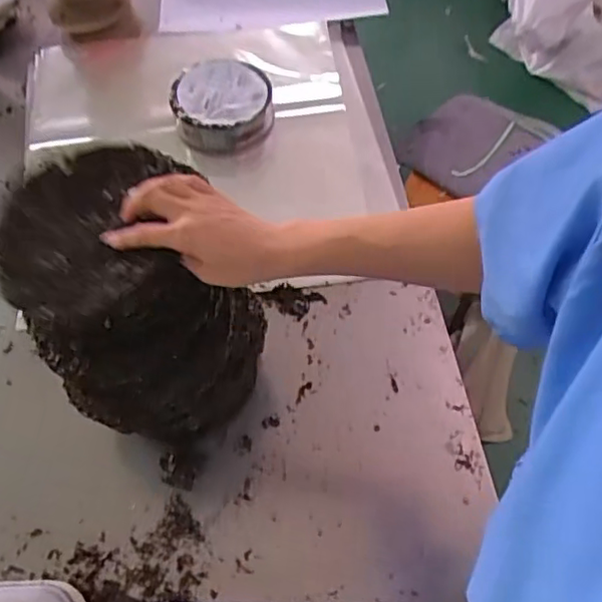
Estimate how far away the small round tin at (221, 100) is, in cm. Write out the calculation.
Opposite edges: (170, 107), (273, 107)
Physical span ≈ 17.8 cm
Span in the image = 273 - 170 = 103 px
Focal length ≈ 630 px
Depth = focal length * physical span / span in the image = 630 * 17.8 / 103 = 108.9 cm
